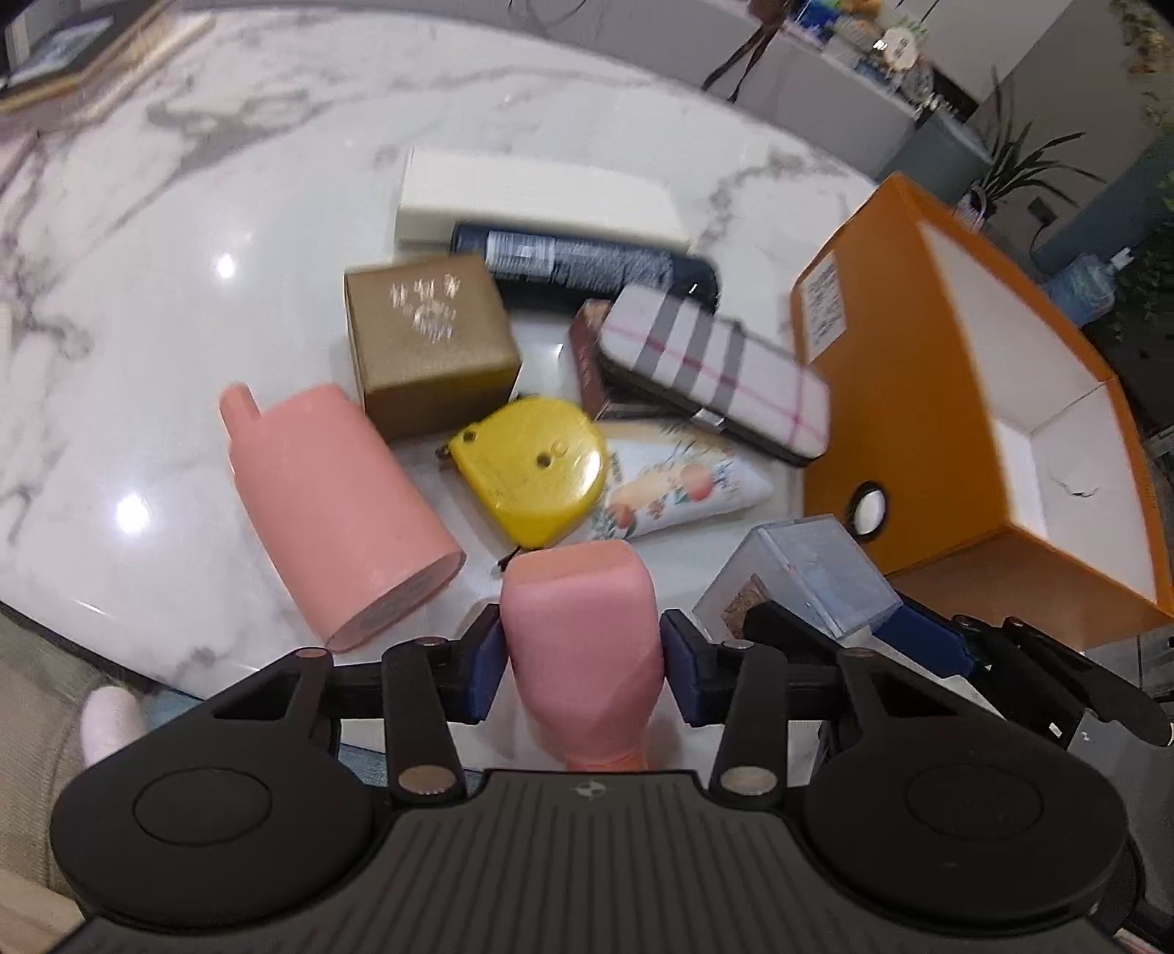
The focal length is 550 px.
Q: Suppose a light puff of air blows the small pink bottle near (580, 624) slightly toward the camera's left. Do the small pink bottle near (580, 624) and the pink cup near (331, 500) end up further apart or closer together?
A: Closer together
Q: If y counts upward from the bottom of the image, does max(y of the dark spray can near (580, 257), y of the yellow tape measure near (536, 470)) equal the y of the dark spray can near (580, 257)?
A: Yes
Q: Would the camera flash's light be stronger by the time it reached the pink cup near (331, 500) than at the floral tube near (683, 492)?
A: Yes
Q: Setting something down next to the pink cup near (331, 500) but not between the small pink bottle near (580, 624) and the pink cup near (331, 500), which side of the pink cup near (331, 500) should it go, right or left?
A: Left
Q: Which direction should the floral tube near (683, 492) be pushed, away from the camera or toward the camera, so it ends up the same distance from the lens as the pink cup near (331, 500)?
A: Toward the camera
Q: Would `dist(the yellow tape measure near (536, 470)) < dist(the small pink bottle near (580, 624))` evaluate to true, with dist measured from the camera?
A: No
